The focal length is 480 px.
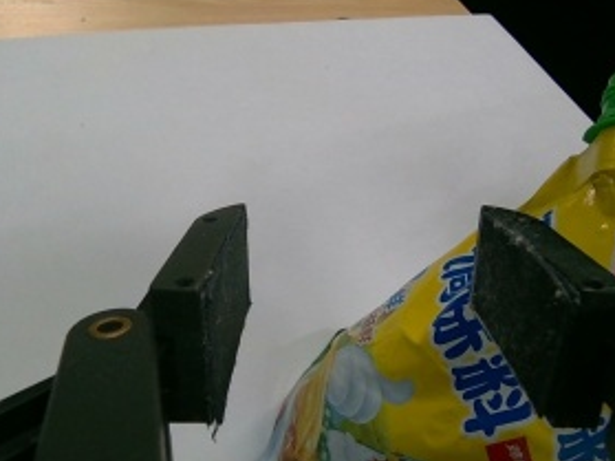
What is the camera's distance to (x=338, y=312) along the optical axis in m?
0.27

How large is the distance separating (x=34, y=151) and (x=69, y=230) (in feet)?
0.17

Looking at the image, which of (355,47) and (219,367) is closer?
(219,367)

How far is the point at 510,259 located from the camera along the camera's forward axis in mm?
90

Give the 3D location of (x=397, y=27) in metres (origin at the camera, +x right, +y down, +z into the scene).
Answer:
(0.093, -0.209, 0.492)

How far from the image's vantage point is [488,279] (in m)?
0.10

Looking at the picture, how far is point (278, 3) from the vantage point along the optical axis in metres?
0.47

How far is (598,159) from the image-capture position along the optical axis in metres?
0.13

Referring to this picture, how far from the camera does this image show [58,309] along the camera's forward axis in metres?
0.21

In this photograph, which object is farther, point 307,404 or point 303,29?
point 303,29

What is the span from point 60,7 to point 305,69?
0.18 m

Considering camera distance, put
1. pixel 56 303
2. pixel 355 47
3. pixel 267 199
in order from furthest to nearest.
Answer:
pixel 355 47, pixel 267 199, pixel 56 303

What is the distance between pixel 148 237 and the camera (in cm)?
25.1

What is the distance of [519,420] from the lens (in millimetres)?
125

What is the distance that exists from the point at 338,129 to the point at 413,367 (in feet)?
0.80

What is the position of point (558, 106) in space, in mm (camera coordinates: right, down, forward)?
(288, -141, 542)

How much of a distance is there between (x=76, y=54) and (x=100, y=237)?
134 millimetres

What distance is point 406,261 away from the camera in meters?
0.32

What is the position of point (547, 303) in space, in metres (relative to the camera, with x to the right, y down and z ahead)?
(0.039, 0.012, 0.076)

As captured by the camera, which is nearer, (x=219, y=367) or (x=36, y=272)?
(x=219, y=367)

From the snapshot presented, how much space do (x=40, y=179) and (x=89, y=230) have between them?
3.7 centimetres

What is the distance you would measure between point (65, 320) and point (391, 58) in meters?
0.37

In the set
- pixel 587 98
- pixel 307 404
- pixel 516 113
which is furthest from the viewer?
pixel 587 98
